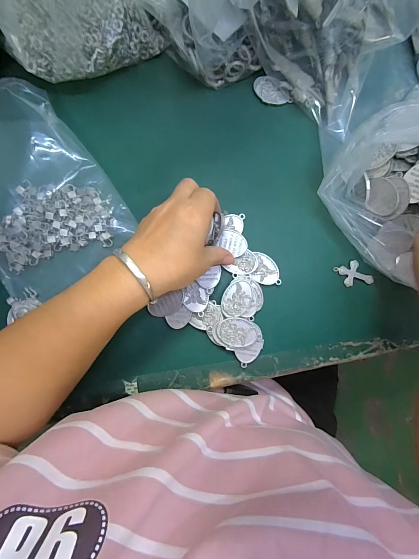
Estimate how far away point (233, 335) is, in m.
0.297
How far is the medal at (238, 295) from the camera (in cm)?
30.2
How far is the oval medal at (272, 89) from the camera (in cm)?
32.5
